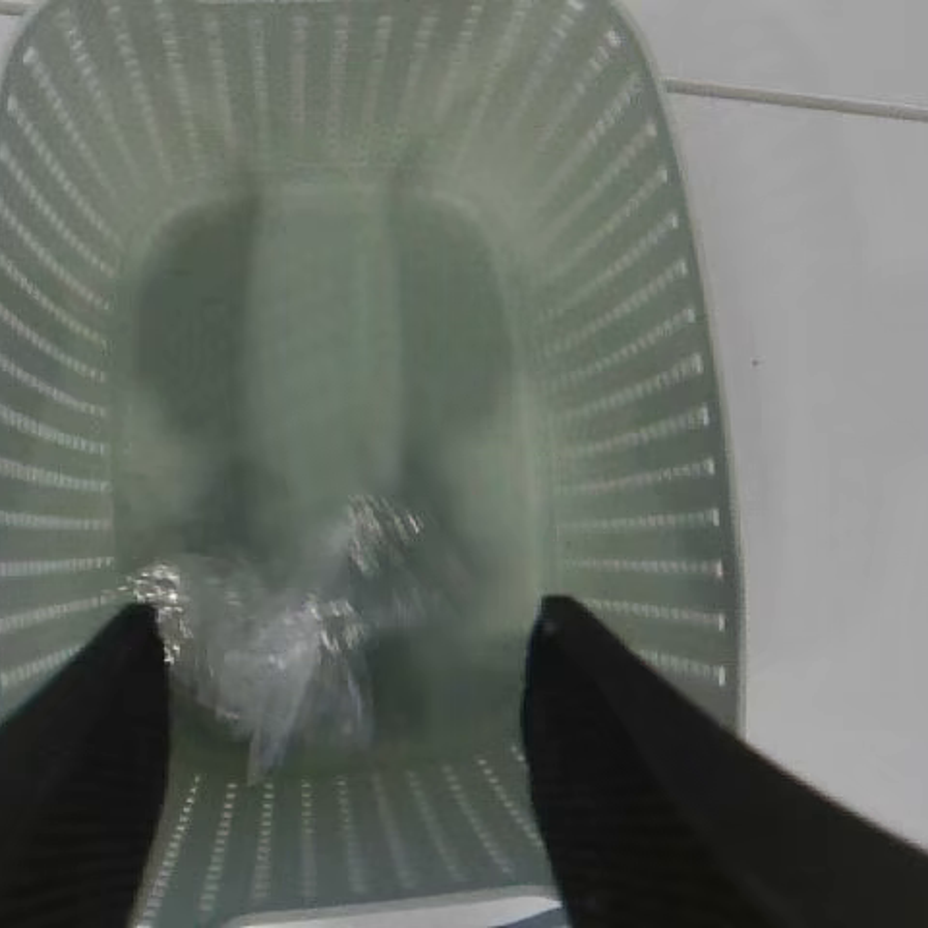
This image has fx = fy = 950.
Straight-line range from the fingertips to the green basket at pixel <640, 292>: 5.9 in.
